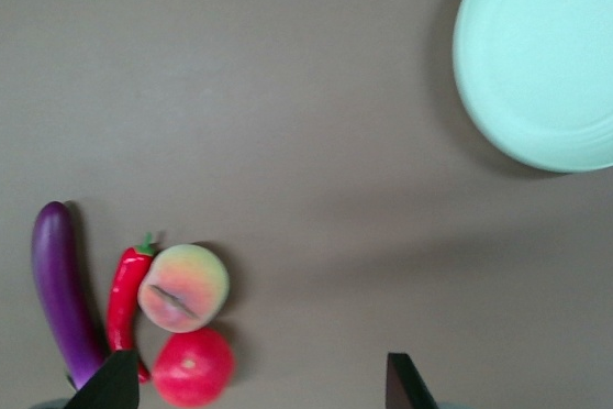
Q: Jaw opening for the apple? Roughly is fine.
A: about 7 cm
Q: What's the distance from my viewpoint to the apple? Roughly is fine.
A: about 39 cm
